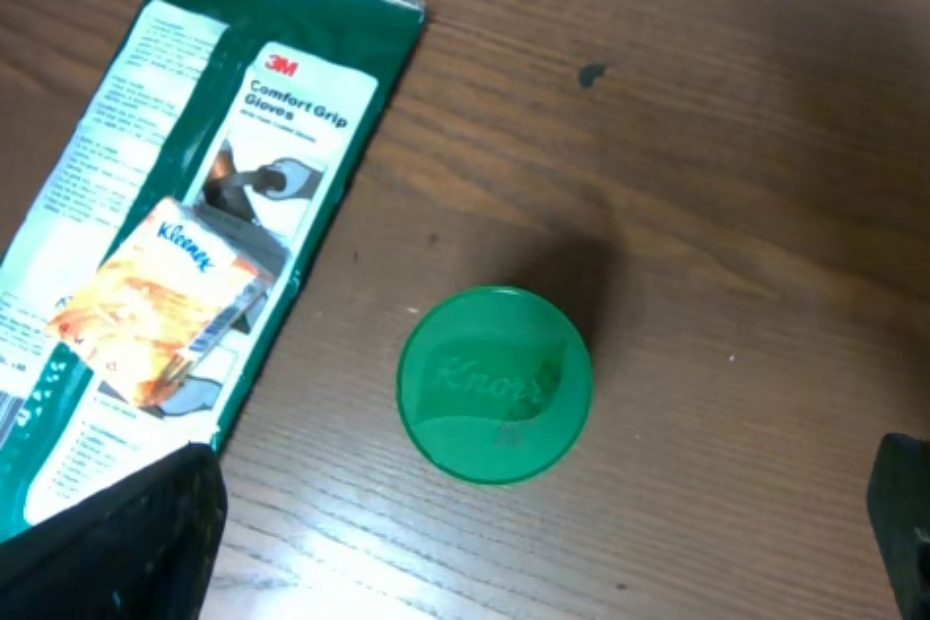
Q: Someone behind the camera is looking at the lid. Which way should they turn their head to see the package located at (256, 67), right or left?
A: left
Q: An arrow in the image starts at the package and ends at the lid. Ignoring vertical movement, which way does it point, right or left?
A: right
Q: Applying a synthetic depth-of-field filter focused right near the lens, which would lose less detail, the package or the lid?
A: the lid
